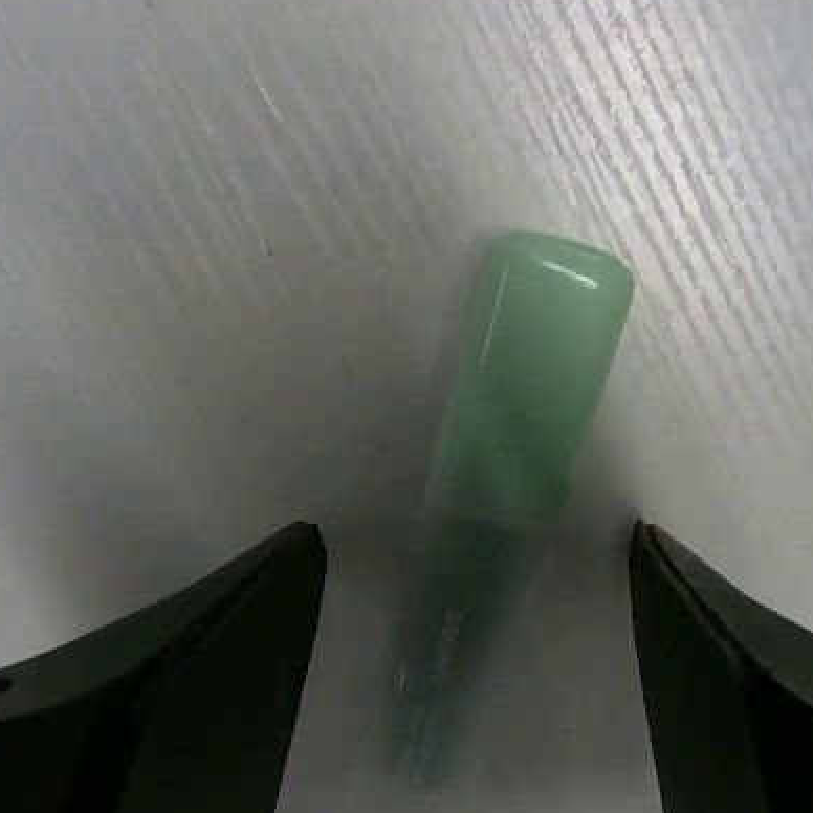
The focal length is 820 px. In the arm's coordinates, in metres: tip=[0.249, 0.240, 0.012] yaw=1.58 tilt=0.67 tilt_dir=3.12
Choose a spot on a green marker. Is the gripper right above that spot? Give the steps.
Green marker: pixel (547, 309)
Spot straight below the gripper: (475, 543)
Gap right in the image ≈ 0.012 m
Gap up in the image ≈ 0.043 m
Image right, in the arm's axes = (cos(yaw), sin(yaw)) = (cos(1.58), sin(1.58)) = (-0.009, 1.000)
Image up, in the arm's axes = (-sin(yaw), cos(yaw)) = (-1.000, -0.009)
Move = gap right × image right + gap up × image up = 0.012 × (-0.009, 1.000) + 0.043 × (-1.000, -0.009) = (-0.043, 0.012) m
Target = tip + move = (0.249, 0.240) + (-0.043, 0.012) = (0.206, 0.252) m
Length of the move = √((-0.043)² + 0.012²) = 0.045 m
Lined up (within 0.02 m)? 0.045 ≥ 0.02, so no
